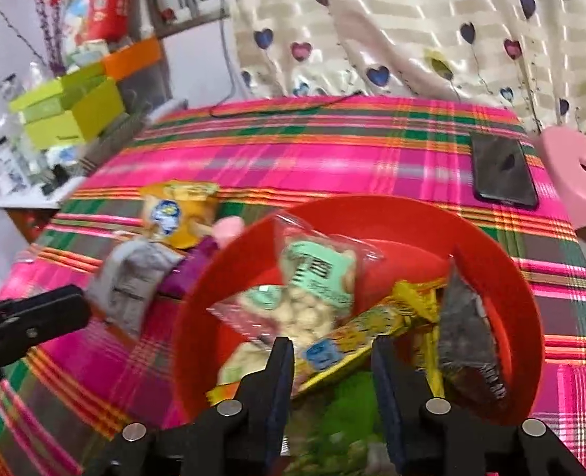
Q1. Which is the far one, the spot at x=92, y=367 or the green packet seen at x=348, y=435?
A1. The spot at x=92, y=367.

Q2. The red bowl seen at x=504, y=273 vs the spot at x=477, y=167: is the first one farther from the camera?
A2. No.

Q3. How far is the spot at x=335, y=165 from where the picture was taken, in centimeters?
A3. Approx. 38.1 centimeters.

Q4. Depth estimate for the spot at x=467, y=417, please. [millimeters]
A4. Approx. 62 millimeters.

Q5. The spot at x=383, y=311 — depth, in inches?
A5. Approx. 6.7 inches.

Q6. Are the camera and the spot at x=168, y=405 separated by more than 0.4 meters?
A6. No.

